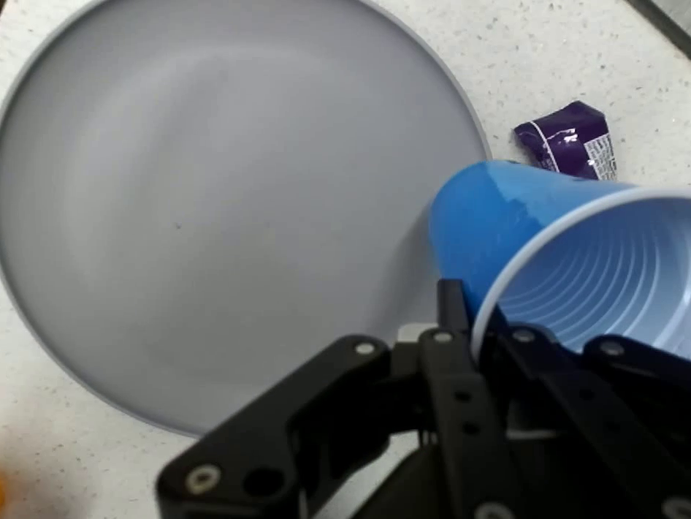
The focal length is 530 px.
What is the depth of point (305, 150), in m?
0.283
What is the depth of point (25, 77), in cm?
24.7
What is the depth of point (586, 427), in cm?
8.7
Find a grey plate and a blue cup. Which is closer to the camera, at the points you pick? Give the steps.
Grey plate: at (235, 139), depth ≈ 27.7 cm
Blue cup: at (595, 256), depth ≈ 20.7 cm
Comparison: 20.7 < 27.7
Closer: blue cup
